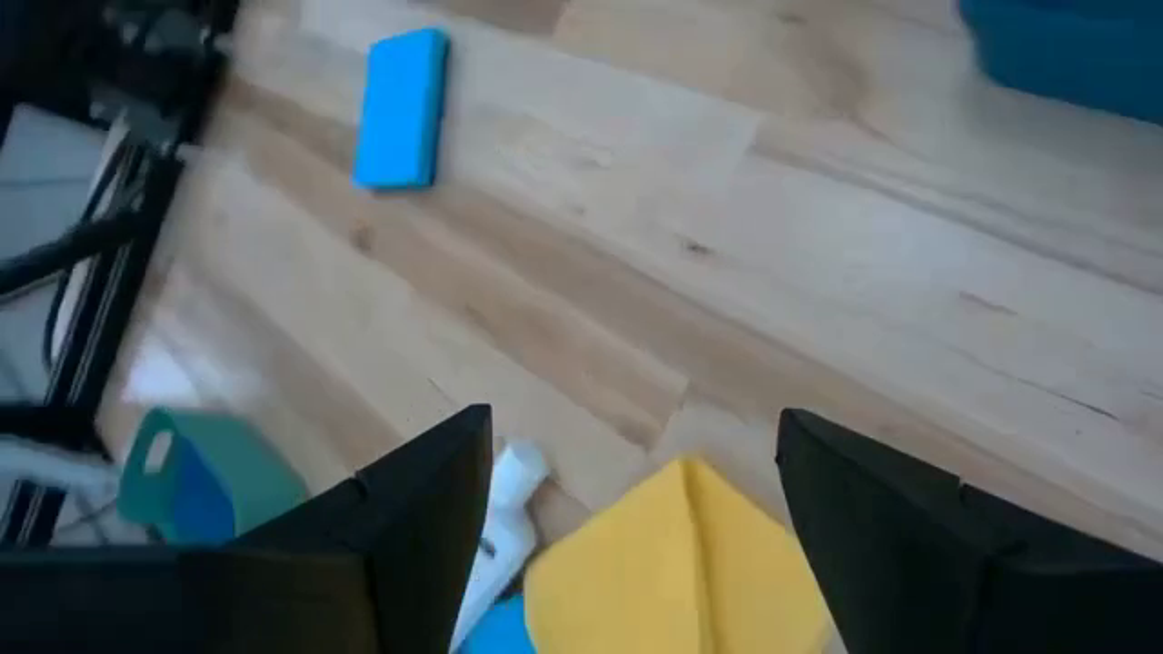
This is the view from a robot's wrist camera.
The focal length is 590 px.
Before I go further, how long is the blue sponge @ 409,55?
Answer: That's around 10.6 centimeters.
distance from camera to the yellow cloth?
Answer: It's 27.1 centimeters away.
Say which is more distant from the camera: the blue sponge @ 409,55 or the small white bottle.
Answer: I think the blue sponge.
